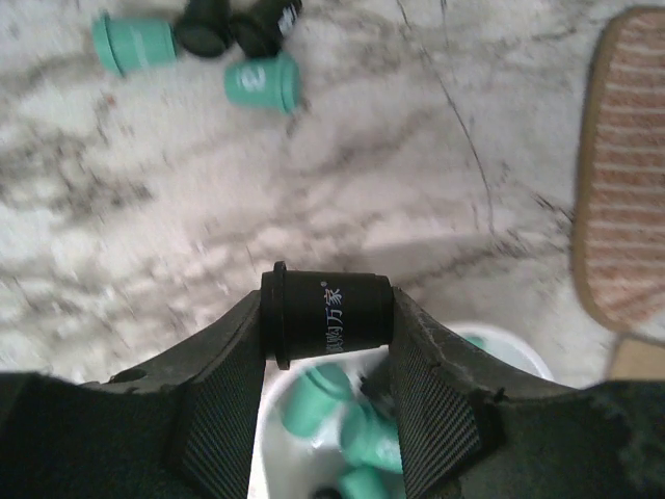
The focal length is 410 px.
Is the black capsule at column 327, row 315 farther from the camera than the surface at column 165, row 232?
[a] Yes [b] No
b
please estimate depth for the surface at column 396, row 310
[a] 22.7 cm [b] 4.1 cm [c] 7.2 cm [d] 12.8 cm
d
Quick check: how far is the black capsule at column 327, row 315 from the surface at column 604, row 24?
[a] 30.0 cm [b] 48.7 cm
a
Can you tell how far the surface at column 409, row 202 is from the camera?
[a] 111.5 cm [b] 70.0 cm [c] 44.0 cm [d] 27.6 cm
d
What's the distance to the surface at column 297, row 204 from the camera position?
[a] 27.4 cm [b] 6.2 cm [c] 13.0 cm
a
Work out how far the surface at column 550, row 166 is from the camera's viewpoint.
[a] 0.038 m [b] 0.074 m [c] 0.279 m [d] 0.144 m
c
